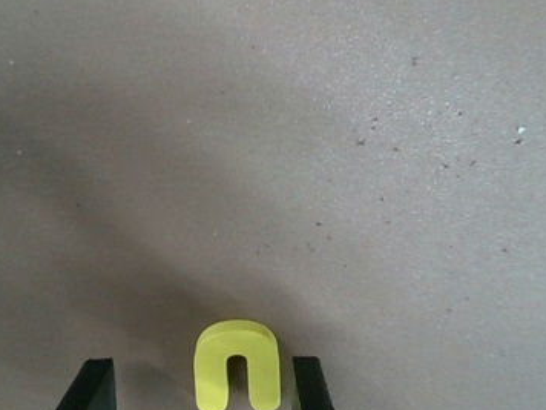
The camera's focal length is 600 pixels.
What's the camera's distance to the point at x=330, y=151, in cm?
16.2
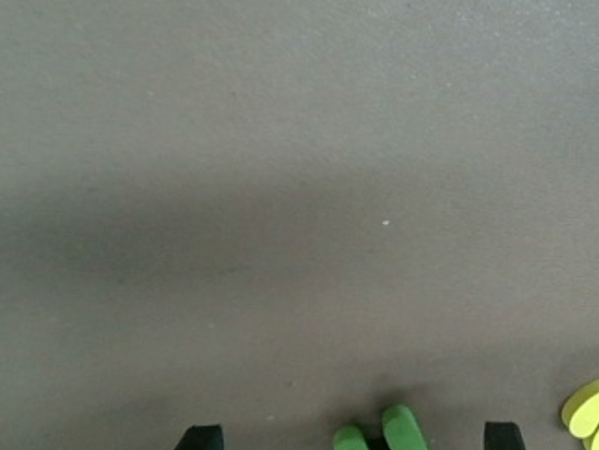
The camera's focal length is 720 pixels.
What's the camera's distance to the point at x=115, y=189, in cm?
19.3
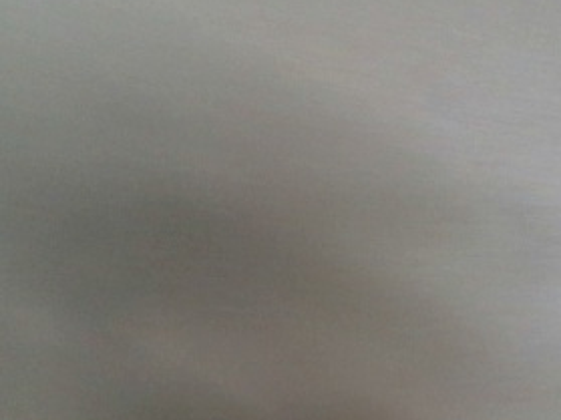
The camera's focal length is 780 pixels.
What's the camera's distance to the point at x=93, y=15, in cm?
19.3
